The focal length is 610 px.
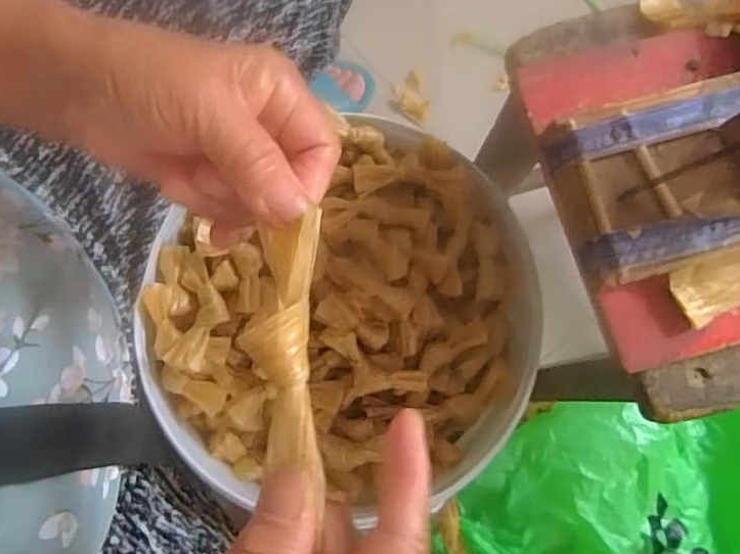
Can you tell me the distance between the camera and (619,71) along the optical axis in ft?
1.113

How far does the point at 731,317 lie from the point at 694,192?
64 millimetres

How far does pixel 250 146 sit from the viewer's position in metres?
0.221

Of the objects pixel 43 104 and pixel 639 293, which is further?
pixel 639 293

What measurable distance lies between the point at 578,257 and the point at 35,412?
0.872ft

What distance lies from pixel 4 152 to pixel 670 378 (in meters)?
0.387

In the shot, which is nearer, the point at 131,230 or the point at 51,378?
the point at 51,378

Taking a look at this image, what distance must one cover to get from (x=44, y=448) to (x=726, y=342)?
32.6cm

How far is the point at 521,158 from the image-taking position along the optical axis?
450mm

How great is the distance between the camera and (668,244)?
0.294m

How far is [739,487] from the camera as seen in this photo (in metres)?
0.664

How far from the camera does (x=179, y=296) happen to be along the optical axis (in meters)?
0.434

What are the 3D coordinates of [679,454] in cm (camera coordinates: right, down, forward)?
(32.5, 18.4, 68.9)

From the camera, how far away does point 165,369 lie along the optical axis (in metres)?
0.427

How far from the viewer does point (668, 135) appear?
1.006 ft

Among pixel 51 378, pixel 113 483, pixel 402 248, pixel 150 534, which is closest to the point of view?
pixel 51 378

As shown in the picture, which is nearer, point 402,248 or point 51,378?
point 51,378

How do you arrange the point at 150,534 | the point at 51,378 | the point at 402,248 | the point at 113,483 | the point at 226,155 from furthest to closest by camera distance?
the point at 402,248 > the point at 150,534 > the point at 113,483 > the point at 51,378 > the point at 226,155

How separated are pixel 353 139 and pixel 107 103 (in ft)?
0.808

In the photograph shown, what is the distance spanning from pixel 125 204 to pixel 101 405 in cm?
13.0

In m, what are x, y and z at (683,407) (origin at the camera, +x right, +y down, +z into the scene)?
(0.152, 0.062, 0.316)

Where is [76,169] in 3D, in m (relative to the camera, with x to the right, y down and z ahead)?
(-0.179, -0.066, 0.358)

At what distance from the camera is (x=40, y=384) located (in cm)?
27.9
